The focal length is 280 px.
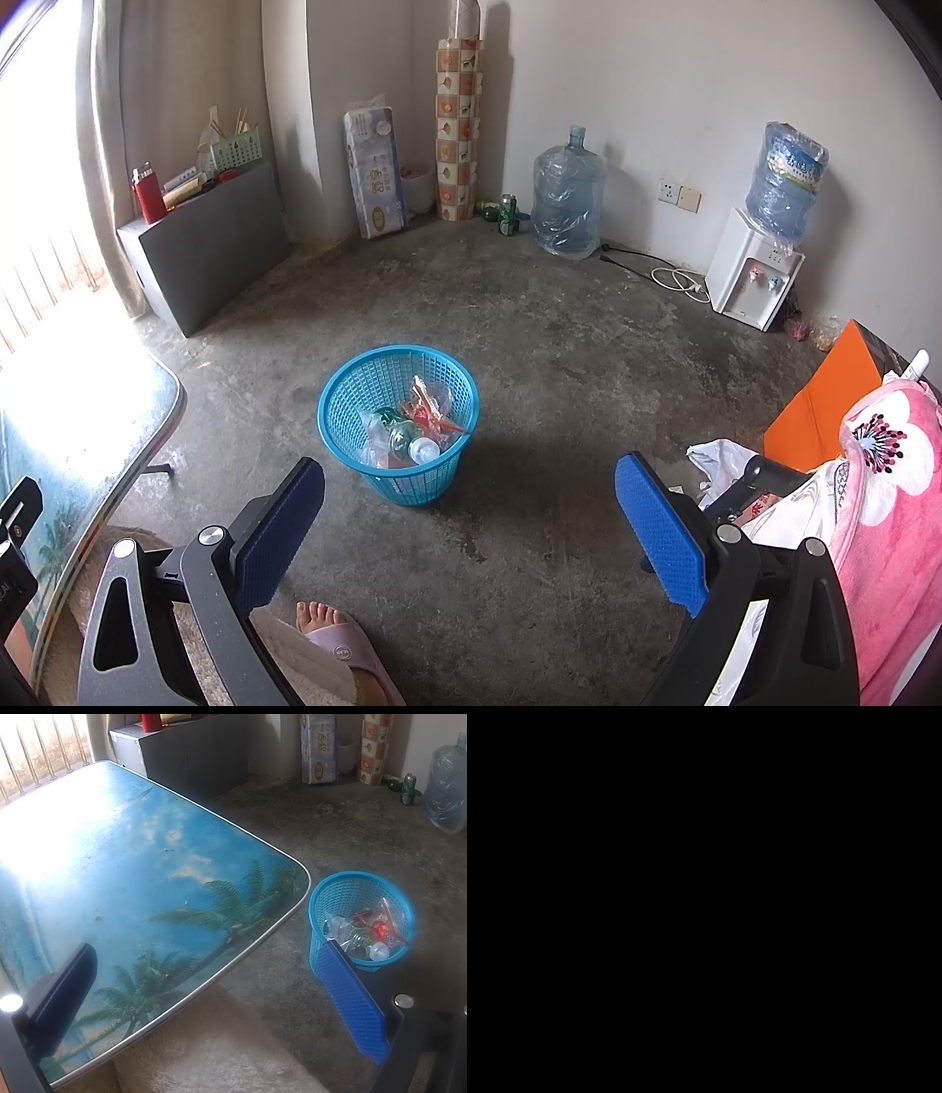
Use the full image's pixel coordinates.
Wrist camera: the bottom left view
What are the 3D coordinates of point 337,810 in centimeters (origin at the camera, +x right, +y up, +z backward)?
(49.6, 42.0, -118.7)

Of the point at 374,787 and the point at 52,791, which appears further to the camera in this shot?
the point at 374,787

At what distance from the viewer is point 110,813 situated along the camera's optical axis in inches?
14.88

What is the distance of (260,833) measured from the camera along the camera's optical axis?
1.096 meters

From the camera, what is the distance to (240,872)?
11.22 inches

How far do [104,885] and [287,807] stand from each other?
1.094 m

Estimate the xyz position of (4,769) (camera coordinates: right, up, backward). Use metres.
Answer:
(-1.743, 0.978, -1.402)

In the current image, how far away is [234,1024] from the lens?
219 mm

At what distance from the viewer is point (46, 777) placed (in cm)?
171.1

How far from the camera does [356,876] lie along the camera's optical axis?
638 millimetres

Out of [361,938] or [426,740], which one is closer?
[361,938]

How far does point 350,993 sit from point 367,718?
156.6 centimetres

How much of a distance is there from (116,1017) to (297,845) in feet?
3.178

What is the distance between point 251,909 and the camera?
0.838 ft

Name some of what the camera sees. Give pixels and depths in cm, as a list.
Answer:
- desk (117, 862): 30.4 cm

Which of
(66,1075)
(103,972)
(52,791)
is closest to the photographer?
(66,1075)

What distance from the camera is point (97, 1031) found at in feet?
0.596

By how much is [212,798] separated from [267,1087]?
1289 mm
